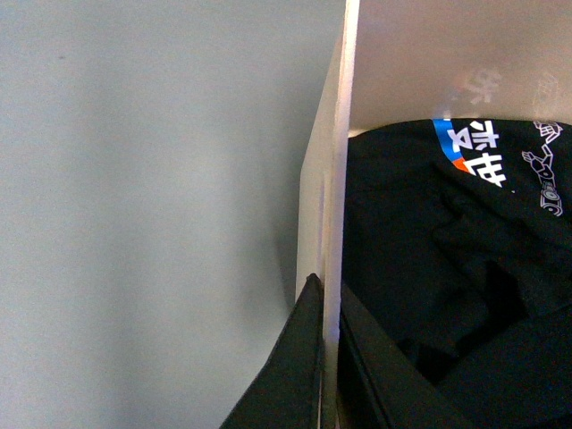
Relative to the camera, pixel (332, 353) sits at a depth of seventy-seven millimetres.
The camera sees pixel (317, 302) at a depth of eighty-three millimetres.
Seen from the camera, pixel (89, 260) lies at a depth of two hundred ninety-three millimetres.
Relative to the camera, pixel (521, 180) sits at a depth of two hundred seventy-six millimetres.
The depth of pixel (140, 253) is two hundred ninety-five millimetres.
